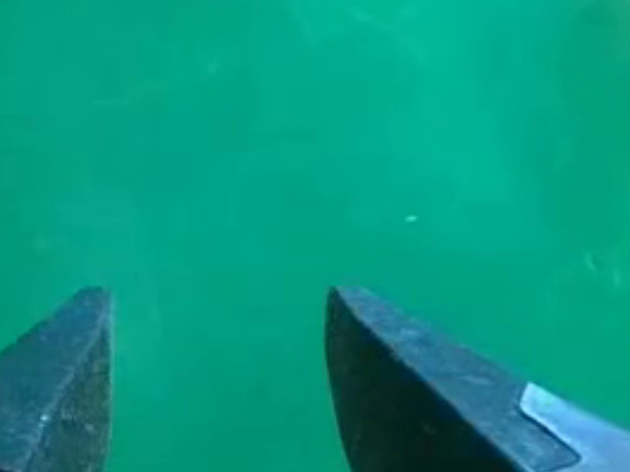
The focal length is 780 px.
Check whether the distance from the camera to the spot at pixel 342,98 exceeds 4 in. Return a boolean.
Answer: True
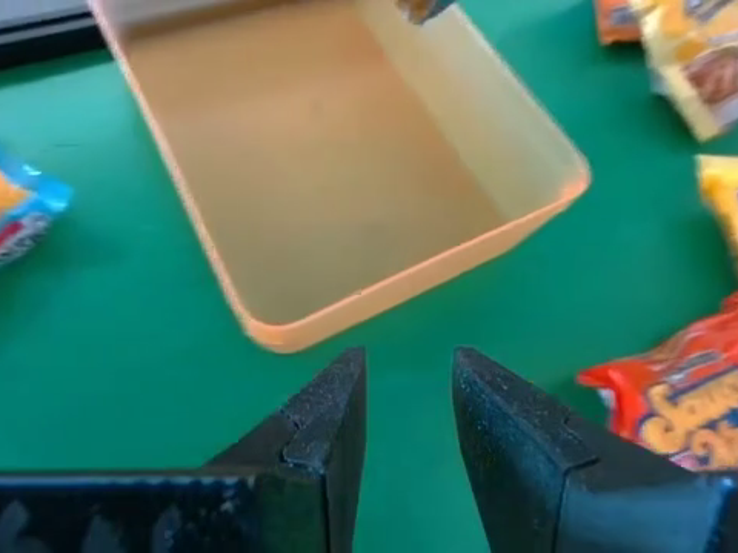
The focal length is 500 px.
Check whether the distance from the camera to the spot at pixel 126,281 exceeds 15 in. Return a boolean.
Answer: False
